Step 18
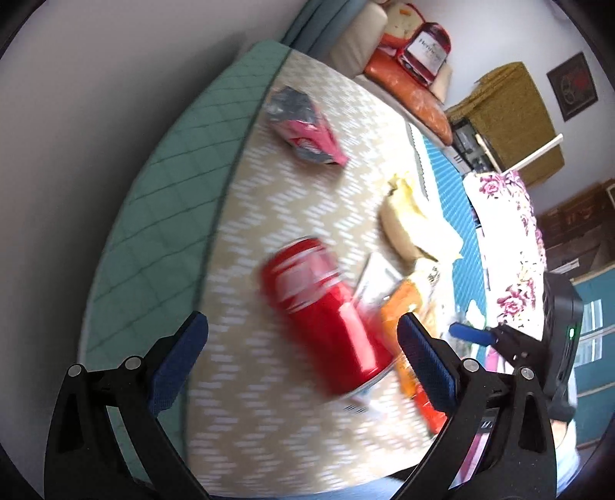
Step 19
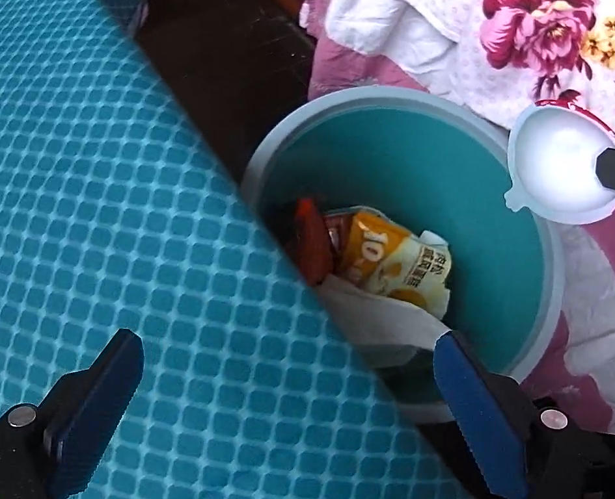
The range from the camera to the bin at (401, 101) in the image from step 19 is 0.286 m.
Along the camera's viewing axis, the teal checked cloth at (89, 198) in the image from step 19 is 0.171 m out.
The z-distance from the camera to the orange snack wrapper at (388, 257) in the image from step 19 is 0.316 m.
